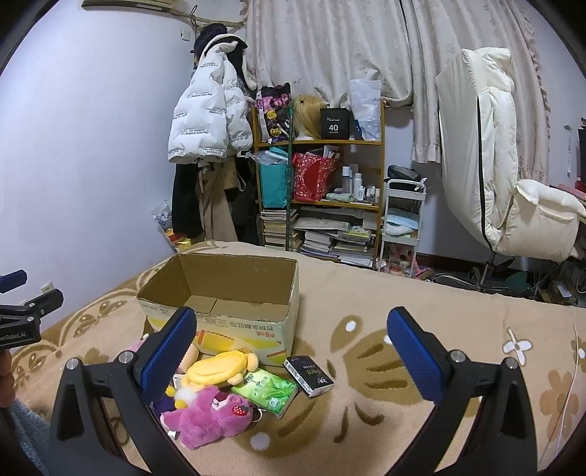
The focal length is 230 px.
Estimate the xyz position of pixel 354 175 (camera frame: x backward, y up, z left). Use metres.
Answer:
(-1.152, 0.364, -0.338)

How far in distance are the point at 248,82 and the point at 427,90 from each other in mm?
1040

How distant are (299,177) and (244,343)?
0.994m

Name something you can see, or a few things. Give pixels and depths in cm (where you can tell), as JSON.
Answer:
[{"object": "cardboard box", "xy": [234, 311]}, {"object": "pink bear", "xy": [210, 414], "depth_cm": 19.4}]

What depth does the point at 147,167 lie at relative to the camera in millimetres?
1140

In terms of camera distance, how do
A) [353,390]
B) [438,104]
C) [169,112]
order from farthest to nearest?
[169,112] > [438,104] > [353,390]

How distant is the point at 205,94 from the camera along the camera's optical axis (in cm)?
87.0

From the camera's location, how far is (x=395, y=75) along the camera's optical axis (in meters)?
0.867

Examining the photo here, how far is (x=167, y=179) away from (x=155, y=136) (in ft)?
0.998

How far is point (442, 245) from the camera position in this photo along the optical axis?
1212mm

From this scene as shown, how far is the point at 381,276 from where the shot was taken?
53.1 cm

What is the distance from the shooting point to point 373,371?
0.291m

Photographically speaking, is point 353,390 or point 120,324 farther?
point 120,324

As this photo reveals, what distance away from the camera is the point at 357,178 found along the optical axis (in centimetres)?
114.8

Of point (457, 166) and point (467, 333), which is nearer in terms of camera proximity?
point (467, 333)

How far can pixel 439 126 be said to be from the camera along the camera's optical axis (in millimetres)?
818

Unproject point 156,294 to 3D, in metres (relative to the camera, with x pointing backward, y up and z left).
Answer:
(-0.344, -0.091, 0.241)

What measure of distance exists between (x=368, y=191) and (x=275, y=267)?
925mm
